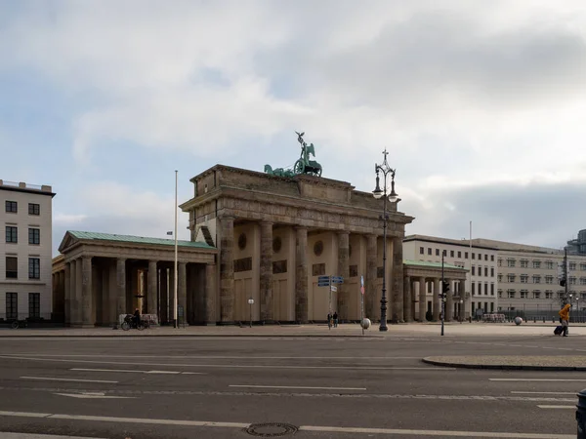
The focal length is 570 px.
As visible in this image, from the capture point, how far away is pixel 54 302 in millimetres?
75062

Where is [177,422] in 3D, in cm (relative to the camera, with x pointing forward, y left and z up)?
(932, 190, -334)

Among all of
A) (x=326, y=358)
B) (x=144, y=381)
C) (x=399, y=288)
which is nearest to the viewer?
(x=144, y=381)

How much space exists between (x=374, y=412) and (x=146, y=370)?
8.95 meters

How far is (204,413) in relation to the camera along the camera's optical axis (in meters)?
10.1

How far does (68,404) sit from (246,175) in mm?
51755

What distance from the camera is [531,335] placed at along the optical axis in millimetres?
38469

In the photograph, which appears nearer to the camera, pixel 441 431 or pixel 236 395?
pixel 441 431

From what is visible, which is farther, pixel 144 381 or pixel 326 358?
pixel 326 358

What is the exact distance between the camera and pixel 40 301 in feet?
208

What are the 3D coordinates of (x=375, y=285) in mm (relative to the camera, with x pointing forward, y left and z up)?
(72375, -10516, -8400)

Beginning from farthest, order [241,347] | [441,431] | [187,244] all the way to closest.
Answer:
[187,244], [241,347], [441,431]

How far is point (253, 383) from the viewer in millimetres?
13648

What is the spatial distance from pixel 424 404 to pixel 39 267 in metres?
61.3

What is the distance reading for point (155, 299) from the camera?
56.4m

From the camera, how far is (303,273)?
65062 mm

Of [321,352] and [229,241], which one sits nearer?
[321,352]

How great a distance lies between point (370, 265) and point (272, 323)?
1646 cm

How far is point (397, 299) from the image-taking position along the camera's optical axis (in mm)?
74688

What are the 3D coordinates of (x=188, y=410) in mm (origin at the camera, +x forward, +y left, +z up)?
(10391, 1921, -3493)

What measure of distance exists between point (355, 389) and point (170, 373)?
5864 mm

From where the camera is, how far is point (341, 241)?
2726 inches

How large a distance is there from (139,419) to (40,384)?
18.2ft
